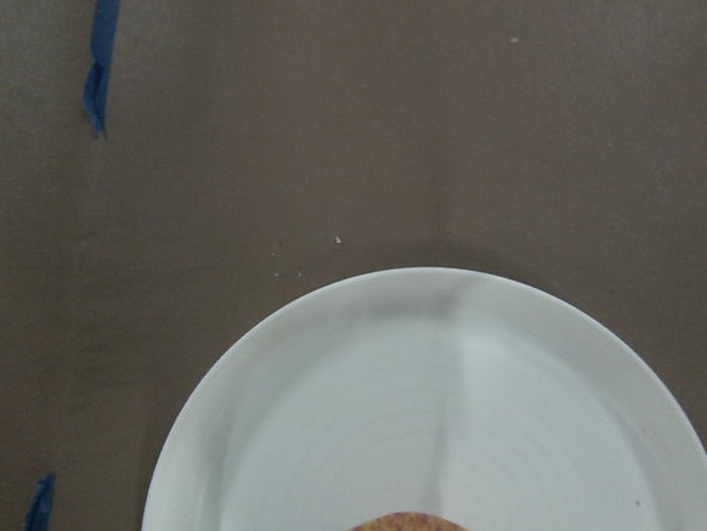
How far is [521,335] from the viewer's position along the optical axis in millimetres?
191

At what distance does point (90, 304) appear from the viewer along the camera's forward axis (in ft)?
0.697

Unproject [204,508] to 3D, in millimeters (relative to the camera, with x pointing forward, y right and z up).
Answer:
(190, -50, -81)

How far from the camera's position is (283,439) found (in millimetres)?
194

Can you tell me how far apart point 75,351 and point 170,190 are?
6.9 centimetres

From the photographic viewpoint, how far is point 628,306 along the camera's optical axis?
0.199m

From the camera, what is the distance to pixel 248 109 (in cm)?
21.9

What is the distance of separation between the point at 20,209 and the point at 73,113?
4.3 centimetres

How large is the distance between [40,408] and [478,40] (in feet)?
0.702

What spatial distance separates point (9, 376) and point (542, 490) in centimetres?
19.5

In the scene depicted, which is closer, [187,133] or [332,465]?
[332,465]

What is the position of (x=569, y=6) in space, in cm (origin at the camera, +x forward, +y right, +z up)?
(21.7, 8.3, 10.0)

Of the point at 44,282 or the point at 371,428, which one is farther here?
the point at 44,282

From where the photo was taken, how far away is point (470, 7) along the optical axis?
21.9cm

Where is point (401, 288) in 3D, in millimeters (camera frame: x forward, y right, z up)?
(190, 16, -8)

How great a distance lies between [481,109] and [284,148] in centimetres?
7.6

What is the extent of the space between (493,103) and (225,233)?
0.369ft

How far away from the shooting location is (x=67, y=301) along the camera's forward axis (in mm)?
213

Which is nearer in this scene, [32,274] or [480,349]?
[480,349]

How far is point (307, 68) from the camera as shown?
0.220 m

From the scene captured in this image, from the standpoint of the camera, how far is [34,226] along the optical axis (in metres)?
0.218
